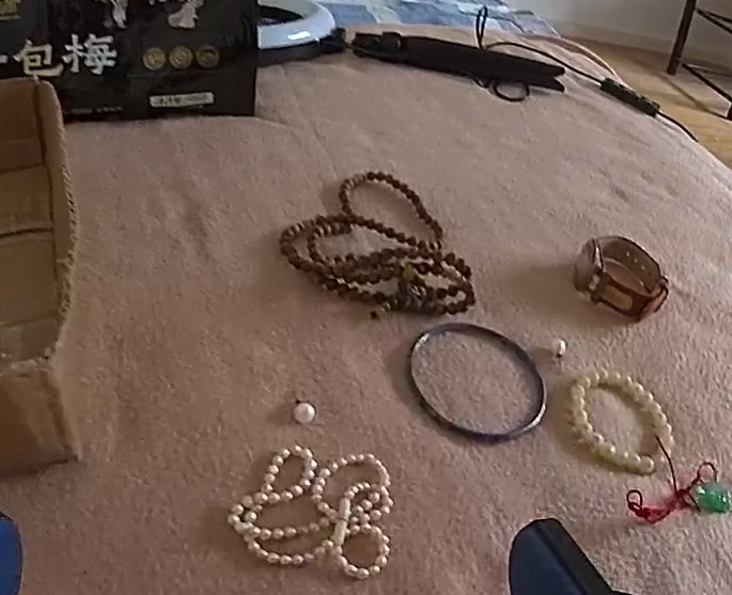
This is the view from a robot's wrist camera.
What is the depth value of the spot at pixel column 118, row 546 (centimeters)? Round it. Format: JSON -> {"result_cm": 22}
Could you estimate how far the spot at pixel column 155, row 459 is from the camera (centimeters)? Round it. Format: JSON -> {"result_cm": 25}
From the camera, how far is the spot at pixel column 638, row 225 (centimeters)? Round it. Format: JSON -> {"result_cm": 45}
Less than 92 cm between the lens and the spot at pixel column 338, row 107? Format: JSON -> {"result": true}
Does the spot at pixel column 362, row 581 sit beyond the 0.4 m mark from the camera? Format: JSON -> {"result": false}
